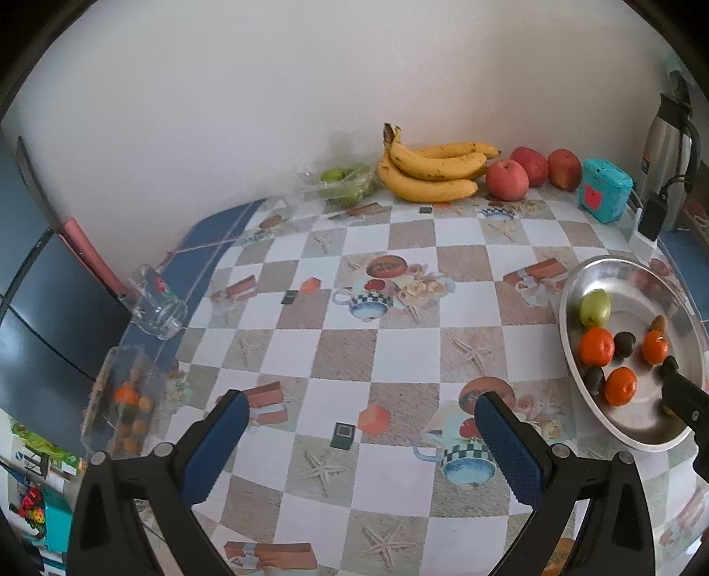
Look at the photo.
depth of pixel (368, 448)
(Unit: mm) 222 millimeters
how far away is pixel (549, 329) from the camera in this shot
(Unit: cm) 24.0 centimeters
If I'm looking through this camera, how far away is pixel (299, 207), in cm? 52.4 centimeters
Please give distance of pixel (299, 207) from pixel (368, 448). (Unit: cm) 47.0 centimeters
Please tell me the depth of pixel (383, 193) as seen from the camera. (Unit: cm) 47.4 centimeters
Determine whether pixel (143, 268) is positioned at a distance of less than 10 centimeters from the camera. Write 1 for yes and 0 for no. 0
